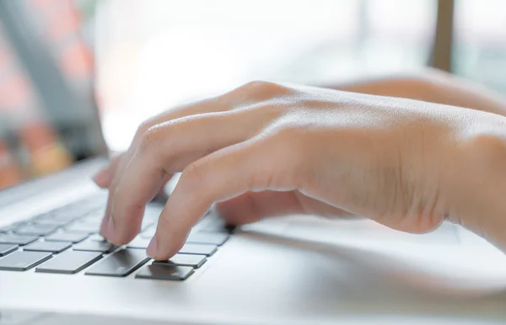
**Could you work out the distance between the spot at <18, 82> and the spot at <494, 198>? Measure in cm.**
22.3 centimetres

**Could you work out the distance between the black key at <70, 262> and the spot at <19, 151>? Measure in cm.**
12.4 centimetres

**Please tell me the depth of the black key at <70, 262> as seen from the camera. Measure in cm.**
27.8 centimetres

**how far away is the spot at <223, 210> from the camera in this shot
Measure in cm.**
34.8 centimetres

